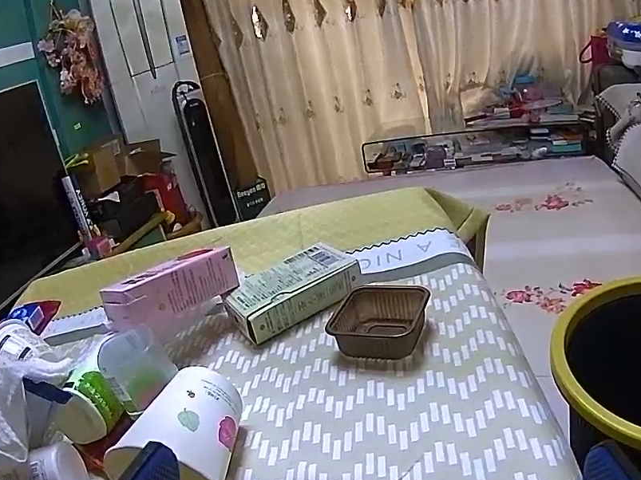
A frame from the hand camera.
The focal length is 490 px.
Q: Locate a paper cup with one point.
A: (183, 434)
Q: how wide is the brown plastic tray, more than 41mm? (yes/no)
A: yes
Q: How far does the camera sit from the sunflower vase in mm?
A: No sunflower vase in view, so I can't say.
